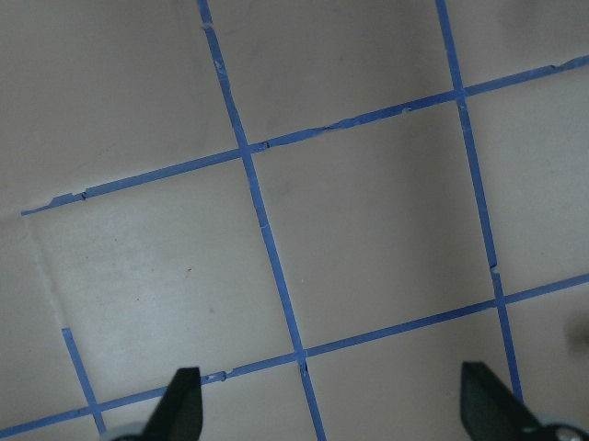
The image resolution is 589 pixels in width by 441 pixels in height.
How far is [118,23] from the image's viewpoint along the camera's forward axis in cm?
43.4

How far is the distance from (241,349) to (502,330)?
0.304m

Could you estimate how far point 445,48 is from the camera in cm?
44.8

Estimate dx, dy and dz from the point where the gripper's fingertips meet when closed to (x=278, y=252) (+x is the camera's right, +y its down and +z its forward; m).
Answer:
(-0.032, -0.022, 0.315)

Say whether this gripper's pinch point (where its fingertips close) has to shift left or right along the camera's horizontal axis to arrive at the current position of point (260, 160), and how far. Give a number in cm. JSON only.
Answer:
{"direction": "left", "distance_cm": 5.0}

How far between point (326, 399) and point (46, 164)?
40.7cm

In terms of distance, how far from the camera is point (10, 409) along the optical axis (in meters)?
0.493

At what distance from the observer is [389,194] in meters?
0.469

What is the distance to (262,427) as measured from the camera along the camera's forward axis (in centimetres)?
50.7

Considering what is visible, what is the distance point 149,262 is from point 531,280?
1.418 ft

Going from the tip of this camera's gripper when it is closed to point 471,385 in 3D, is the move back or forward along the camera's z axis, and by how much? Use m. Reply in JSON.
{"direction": "back", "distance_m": 0.025}

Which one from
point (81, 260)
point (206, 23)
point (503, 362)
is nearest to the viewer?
point (206, 23)

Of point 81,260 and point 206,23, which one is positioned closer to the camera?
point 206,23

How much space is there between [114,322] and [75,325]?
1.76 inches

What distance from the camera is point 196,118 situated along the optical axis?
1.480ft

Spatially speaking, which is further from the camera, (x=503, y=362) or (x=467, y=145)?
(x=503, y=362)

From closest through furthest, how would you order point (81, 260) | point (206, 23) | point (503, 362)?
point (206, 23)
point (81, 260)
point (503, 362)

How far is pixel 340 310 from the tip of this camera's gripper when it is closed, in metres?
0.333

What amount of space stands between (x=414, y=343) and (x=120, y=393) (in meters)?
0.346

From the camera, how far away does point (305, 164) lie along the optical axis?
0.462 metres

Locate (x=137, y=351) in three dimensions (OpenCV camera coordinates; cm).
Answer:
(-18.1, 14.9, 48.8)

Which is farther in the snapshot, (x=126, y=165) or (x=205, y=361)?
(x=205, y=361)

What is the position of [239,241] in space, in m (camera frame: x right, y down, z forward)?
(-0.062, 0.023, 0.472)

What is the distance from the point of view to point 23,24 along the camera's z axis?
1.416 ft

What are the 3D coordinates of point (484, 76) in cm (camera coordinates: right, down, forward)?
(20.0, -15.3, 45.3)

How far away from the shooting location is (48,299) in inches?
18.71

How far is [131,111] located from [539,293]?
1.631 ft
